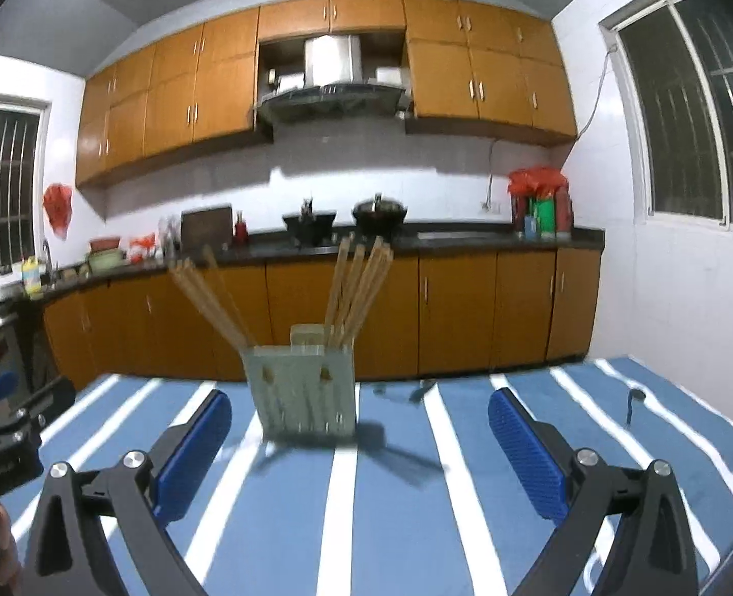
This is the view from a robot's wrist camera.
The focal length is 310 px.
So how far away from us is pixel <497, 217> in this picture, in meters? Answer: I'd say 1.995 meters.
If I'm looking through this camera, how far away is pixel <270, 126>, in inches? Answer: Its depth is about 68.7 inches.
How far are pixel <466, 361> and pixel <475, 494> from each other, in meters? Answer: About 1.437 meters, straight-line.
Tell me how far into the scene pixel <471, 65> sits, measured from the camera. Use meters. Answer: 1.409 meters.
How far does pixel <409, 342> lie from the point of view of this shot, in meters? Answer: The camera is 1.606 meters from pixel <409, 342>.
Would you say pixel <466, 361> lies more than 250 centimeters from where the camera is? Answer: no
